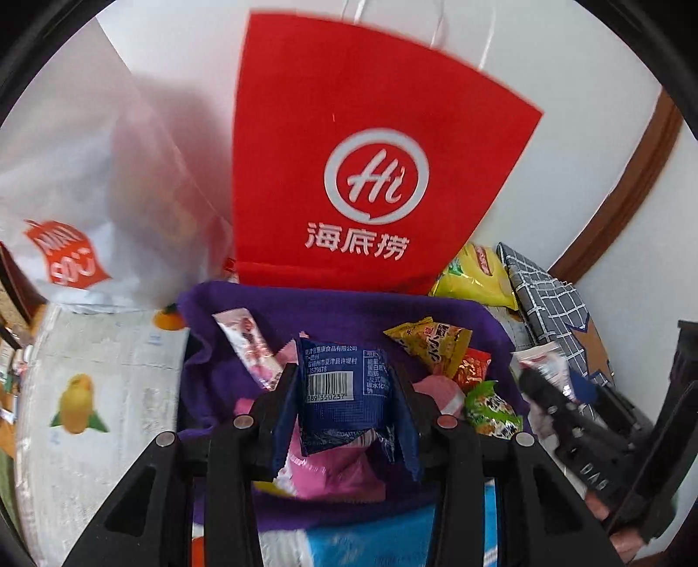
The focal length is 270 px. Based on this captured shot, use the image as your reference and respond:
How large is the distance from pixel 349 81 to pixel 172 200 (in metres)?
0.166

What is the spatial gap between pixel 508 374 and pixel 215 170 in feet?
1.338

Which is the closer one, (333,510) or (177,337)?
(333,510)

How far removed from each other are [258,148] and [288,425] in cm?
17.2

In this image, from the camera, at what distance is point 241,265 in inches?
9.70

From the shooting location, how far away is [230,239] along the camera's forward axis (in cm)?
29.3

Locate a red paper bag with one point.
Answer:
[375,175]

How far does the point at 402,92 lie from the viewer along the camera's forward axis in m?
0.134

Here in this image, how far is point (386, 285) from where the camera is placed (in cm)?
28.8

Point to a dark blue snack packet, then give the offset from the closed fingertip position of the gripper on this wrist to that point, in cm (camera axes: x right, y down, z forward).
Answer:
(345,388), offset (0.1, -0.1, -2.8)

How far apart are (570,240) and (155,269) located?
740 millimetres

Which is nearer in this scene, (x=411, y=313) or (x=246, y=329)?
(x=246, y=329)

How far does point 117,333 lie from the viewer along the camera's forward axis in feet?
0.676

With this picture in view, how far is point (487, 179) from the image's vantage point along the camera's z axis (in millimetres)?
190

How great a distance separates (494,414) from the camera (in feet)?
0.645

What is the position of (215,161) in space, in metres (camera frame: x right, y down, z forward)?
(-0.142, -0.156, 0.241)

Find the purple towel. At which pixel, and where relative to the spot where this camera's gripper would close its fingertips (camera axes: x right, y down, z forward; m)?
[332,314], offset (-0.012, -0.023, 0.145)

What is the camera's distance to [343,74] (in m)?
0.123

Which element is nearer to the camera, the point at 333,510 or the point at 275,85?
the point at 275,85

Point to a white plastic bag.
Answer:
(87, 210)

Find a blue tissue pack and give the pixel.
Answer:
(371, 541)

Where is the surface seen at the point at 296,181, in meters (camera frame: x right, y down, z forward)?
(-0.036, -0.092, 0.186)
